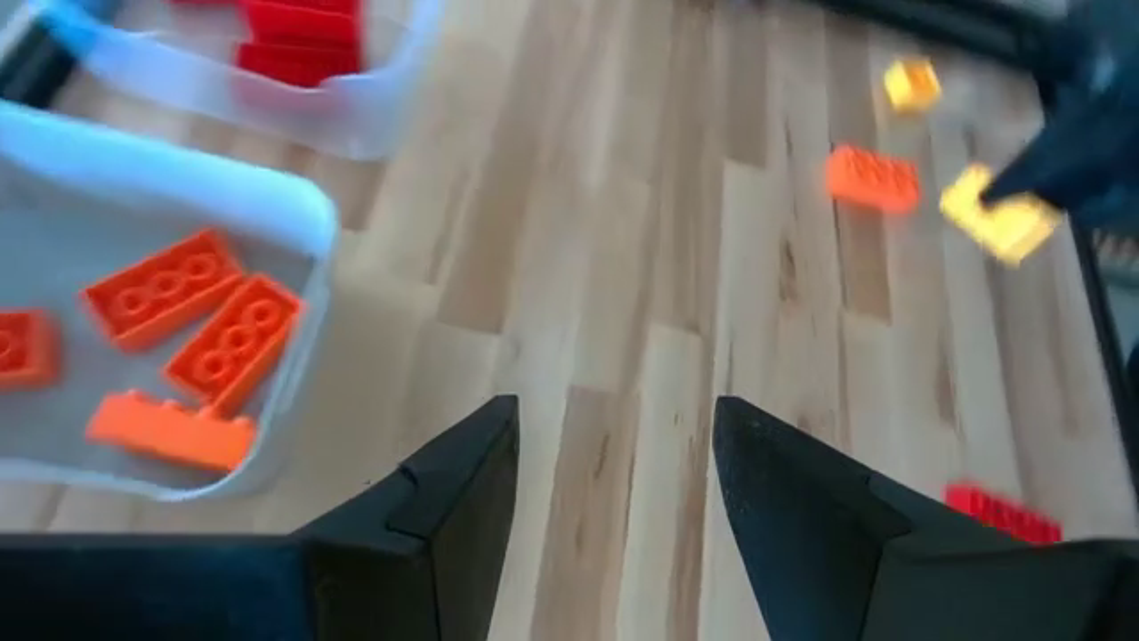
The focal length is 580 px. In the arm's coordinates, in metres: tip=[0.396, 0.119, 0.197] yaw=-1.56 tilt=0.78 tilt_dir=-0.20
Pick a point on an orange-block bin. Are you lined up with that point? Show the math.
Orange-block bin: at (169, 196)
Where the gripper would land if lowered vertically: (513, 524)
Gap right in the image ≈ -0.177 m
Gap up in the image ≈ 0.143 m
Image right, in the arm's axes = (cos(yaw), sin(yaw)) = (cos(-1.56), sin(-1.56)) = (0.011, -1.000)
Image up, in the arm's axes = (-sin(yaw), cos(yaw)) = (1.000, 0.011)
Move = gap right × image right + gap up × image up = -0.177 × (0.011, -1.000) + 0.143 × (1.000, 0.011) = (0.141, 0.179) m
Target = tip + move = (0.396, 0.119) + (0.141, 0.179) = (0.537, 0.298) m
Length of the move = √(0.141² + 0.179²) = 0.228 m
Lined up (within 0.02 m)? 0.228 ≥ 0.02, so no
